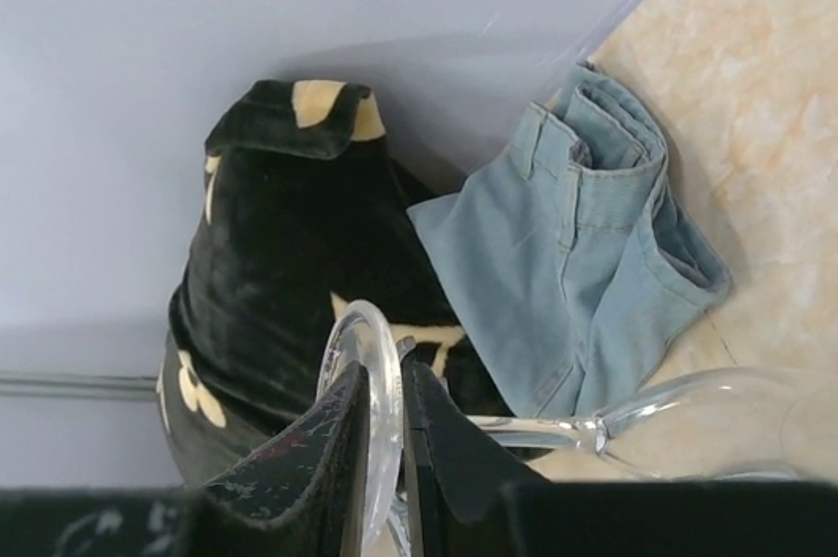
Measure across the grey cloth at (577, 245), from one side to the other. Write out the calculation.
Real size ≈ 17.4 cm
Opposite edges: (457, 313), (670, 193)
Size in the image = √((670 − 457)² + (313 − 193)²) = 244 px
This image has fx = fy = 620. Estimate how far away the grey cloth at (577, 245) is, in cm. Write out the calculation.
Distance = focal length × real size / size in the image = 620 × 17.4 / 244 = 44.2 cm
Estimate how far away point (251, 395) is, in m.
0.555
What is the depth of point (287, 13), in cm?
46.0
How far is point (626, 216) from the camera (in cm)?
38.3
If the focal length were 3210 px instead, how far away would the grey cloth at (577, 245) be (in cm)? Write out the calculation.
Distance = focal length × real size / size in the image = 3210 × 17.4 / 244 = 228.9 cm
